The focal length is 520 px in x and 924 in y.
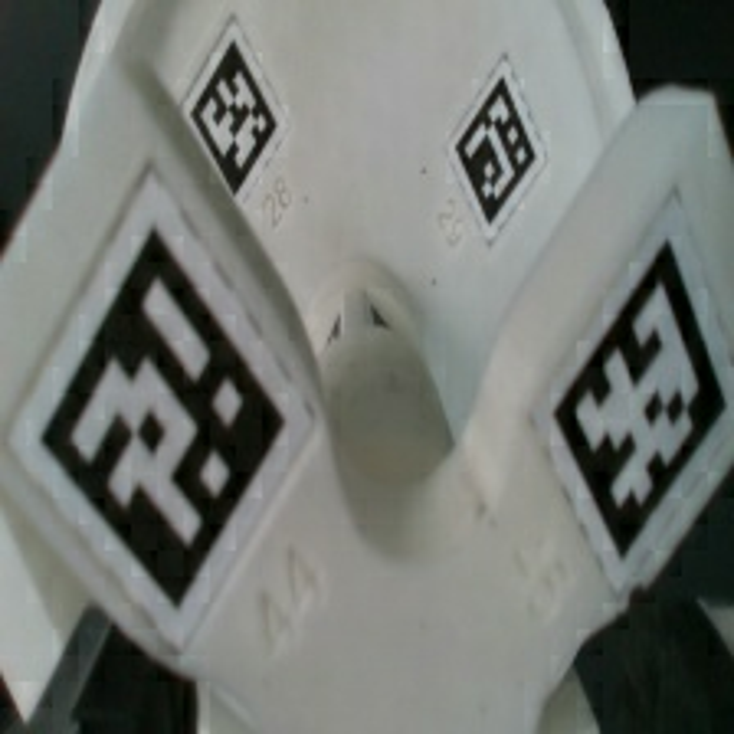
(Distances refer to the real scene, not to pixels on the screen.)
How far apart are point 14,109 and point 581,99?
18.2cm

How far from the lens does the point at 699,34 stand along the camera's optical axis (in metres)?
0.180

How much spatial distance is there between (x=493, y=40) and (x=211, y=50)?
90mm

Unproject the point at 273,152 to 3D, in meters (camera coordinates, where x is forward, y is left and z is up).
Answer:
(0.170, 0.032, 0.039)

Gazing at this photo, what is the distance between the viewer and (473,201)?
17.7cm

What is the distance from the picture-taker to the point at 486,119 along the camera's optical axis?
173 millimetres

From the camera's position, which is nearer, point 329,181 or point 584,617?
point 584,617

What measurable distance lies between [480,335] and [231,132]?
0.094 metres

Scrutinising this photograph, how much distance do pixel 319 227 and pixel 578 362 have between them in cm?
12.7

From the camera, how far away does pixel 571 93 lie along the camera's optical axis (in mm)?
171

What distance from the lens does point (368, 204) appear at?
6.90 inches

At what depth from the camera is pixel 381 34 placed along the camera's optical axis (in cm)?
16.7

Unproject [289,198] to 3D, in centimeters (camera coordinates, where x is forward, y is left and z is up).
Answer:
(17.3, 2.8, 3.1)

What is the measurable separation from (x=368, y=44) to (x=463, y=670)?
0.129 meters

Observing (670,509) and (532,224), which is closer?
(670,509)

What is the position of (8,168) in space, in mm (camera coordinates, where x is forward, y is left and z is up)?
(166, 117, 35)

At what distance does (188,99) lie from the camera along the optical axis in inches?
6.51

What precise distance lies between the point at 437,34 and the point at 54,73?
0.122m

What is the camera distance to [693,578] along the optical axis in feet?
0.687

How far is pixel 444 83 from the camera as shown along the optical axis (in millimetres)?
171

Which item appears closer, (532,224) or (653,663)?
(653,663)
